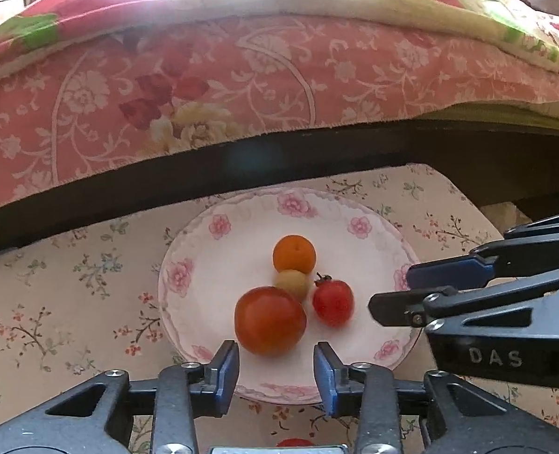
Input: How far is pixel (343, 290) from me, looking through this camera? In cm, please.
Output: 21.7 centimetres
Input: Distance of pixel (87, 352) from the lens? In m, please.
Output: 0.211 metres
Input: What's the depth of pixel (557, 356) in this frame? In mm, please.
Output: 69 millimetres
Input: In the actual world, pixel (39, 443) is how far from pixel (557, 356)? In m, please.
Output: 0.126 metres
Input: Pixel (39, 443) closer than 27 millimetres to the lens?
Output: no
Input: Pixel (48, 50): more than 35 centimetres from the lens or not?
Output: no
